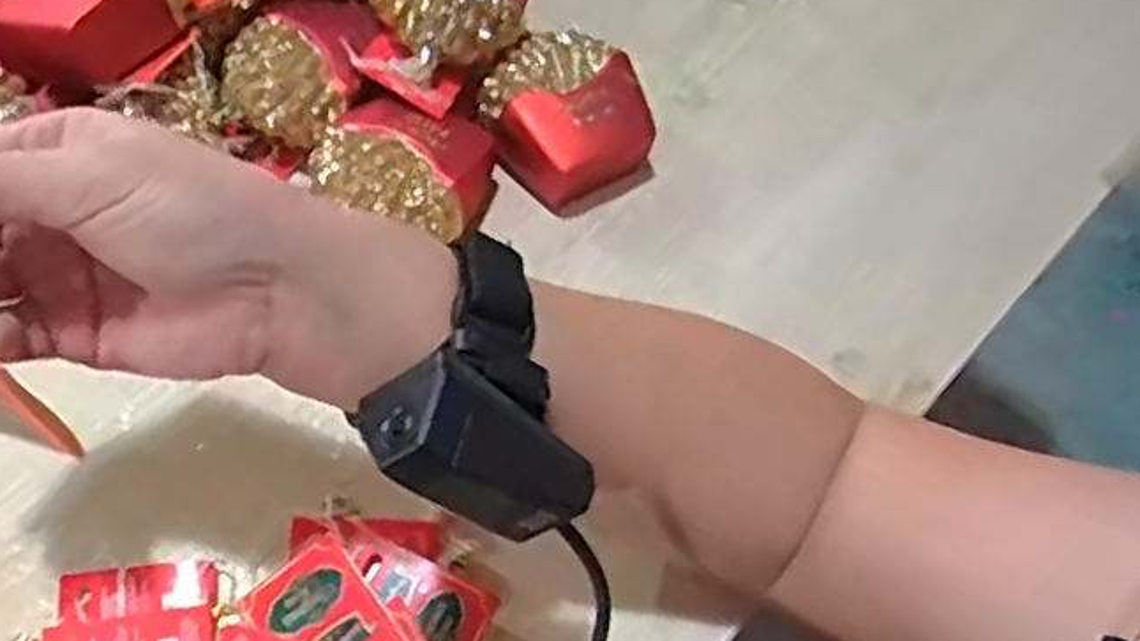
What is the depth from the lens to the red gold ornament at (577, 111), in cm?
50.4
